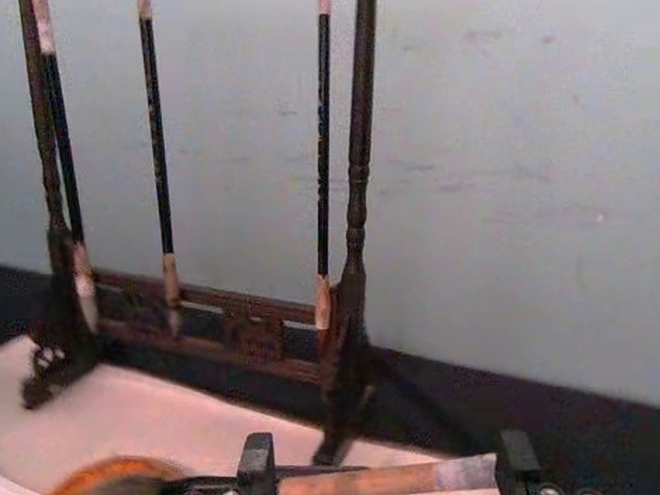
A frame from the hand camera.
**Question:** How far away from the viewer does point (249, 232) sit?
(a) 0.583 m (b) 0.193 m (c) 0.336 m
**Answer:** a

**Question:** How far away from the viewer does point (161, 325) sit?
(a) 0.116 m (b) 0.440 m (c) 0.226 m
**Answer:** b

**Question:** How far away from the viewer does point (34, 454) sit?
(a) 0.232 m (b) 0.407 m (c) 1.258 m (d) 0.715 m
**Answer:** b

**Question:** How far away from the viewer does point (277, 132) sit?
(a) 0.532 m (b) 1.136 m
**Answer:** a

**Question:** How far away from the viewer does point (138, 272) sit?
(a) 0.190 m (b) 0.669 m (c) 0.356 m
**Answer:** b

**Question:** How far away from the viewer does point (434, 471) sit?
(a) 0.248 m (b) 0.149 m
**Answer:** a

